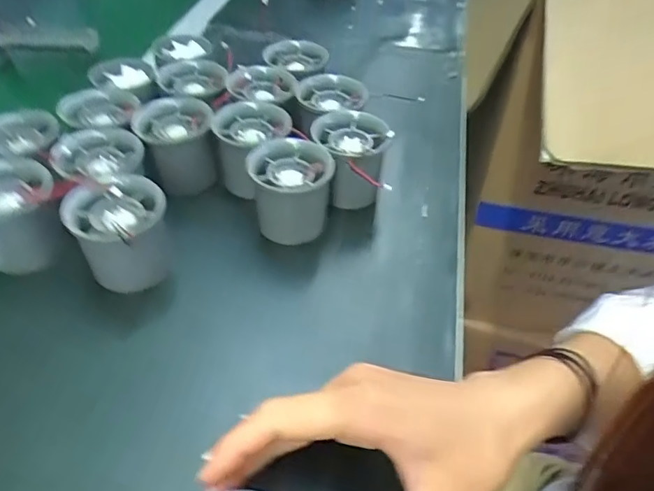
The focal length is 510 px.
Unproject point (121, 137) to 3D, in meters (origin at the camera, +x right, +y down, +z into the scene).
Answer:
(-0.139, -0.073, 0.347)

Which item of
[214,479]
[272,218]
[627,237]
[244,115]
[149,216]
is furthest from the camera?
[627,237]

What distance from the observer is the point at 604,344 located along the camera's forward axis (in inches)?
11.66

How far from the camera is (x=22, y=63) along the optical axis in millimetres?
548

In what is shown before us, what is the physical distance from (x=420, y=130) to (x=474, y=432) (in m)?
0.342

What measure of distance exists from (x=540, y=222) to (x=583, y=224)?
0.042m

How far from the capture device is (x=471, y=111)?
18.11 inches

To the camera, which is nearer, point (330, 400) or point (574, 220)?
point (330, 400)

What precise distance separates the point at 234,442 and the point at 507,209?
1.424 feet

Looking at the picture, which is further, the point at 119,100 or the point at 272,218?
the point at 119,100

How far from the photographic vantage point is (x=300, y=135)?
0.360 metres

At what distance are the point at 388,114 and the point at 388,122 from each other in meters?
0.018

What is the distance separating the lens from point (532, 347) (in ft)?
2.311

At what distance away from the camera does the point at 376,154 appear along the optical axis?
0.362m

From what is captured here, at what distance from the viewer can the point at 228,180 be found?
14.91 inches

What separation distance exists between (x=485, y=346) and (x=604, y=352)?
16.99 inches

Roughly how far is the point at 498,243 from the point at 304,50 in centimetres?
31.0

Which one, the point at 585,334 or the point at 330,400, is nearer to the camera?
the point at 330,400

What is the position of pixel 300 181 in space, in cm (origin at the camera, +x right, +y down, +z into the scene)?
(-1.7, -4.2, 33.6)

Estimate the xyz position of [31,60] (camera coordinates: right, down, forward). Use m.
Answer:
(-0.315, -0.197, 0.546)

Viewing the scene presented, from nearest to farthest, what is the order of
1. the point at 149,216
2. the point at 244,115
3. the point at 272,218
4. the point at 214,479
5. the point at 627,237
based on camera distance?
the point at 214,479, the point at 149,216, the point at 272,218, the point at 244,115, the point at 627,237

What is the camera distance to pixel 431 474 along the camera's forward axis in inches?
7.74

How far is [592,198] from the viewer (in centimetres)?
51.8
